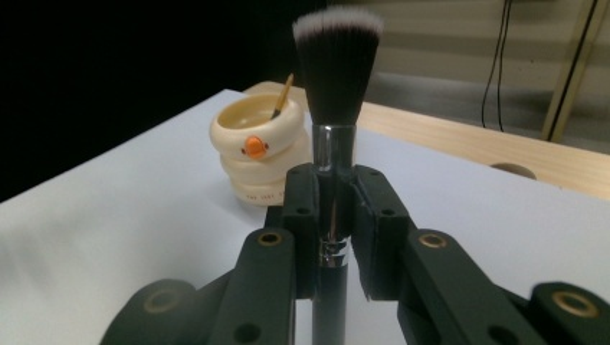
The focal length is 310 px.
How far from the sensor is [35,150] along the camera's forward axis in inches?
32.30

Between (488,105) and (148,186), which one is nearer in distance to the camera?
(148,186)

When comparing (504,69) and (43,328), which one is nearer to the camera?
(43,328)

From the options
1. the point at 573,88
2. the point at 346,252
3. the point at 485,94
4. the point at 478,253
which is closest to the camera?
the point at 346,252

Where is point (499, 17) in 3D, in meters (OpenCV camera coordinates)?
(0.723, -0.570, 1.147)

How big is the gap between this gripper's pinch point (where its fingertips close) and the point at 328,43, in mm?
55

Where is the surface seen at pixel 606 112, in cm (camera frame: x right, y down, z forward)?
(114.2, -22.3, 117.6)

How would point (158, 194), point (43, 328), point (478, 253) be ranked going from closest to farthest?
point (478, 253) < point (43, 328) < point (158, 194)

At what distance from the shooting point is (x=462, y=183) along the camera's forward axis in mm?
321

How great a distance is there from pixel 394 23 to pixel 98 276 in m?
1.509

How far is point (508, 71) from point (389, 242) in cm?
147.3

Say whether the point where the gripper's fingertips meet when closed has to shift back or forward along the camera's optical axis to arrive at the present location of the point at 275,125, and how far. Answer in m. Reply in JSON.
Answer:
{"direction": "forward", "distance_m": 0.183}

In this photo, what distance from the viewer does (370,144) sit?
0.406 meters

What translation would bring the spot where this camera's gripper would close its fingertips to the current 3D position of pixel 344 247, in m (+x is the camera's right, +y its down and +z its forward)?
(0.002, 0.015, -0.024)

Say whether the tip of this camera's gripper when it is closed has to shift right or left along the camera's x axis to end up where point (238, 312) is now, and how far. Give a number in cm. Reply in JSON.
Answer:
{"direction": "left", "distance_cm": 1.8}

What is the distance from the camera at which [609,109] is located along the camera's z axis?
3.836 feet

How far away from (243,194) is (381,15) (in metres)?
1.410

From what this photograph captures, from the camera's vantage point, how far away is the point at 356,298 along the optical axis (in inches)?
9.64

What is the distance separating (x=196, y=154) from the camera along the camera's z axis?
47.7 cm

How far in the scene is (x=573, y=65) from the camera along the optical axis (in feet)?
3.611

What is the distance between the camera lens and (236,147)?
29.7 centimetres

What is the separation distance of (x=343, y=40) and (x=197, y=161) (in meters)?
0.424

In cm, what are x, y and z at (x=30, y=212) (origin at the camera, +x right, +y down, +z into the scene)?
(-39.0, 5.7, 44.2)

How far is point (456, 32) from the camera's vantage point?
1.275 m

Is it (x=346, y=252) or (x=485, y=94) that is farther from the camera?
(x=485, y=94)

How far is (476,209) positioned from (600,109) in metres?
1.337

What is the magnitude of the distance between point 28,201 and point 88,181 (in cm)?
9.0
